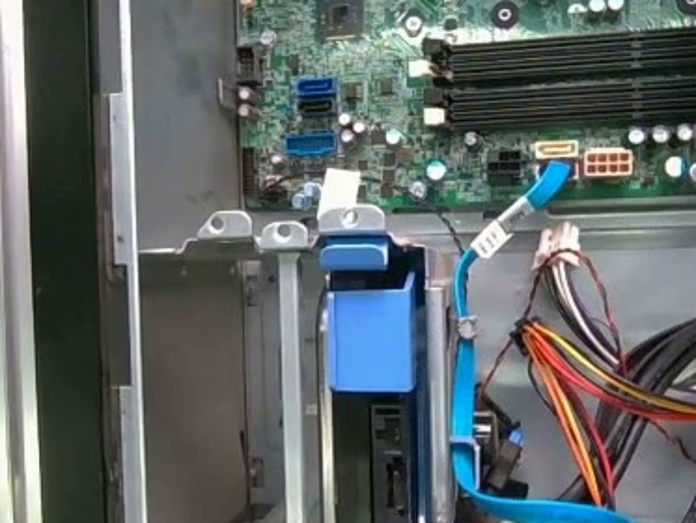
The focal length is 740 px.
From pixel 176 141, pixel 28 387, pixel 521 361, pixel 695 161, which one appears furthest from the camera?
pixel 28 387

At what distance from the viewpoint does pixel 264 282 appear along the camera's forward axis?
358 millimetres

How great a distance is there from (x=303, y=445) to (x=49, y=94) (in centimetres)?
11.4

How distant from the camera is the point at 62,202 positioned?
0.19m

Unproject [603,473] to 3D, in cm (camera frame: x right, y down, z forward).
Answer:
(9.2, 7.6, 26.4)

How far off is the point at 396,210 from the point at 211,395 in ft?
0.38

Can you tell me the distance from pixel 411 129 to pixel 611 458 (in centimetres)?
16.0

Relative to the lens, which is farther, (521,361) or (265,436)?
(265,436)

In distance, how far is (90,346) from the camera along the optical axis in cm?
18.8

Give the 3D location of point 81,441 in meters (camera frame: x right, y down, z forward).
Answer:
(-0.069, 0.047, 0.188)

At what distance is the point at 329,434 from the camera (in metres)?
0.20

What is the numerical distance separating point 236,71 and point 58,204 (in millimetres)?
172

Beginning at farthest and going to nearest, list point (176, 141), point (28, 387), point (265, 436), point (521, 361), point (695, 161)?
point (28, 387) → point (265, 436) → point (521, 361) → point (695, 161) → point (176, 141)

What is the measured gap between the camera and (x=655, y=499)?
32.1cm

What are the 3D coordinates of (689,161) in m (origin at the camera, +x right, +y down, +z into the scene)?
(0.141, -0.041, 0.309)

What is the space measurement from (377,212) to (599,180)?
0.535ft

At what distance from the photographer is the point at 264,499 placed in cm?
35.4

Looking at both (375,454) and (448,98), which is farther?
(448,98)

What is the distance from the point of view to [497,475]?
31.3 centimetres

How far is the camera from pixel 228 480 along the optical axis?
316 mm

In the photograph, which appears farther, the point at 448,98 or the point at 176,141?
the point at 448,98

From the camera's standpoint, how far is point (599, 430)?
0.27 meters

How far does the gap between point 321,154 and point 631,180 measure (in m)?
0.13
